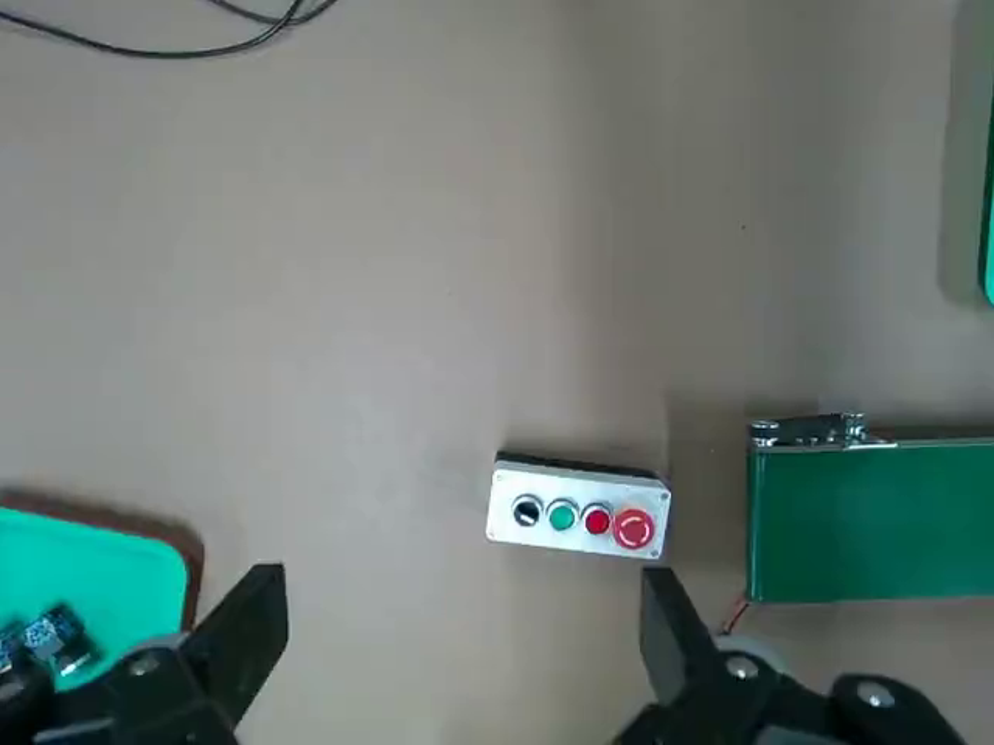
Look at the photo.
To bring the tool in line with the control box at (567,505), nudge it right.
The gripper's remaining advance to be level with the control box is 0.402 metres.
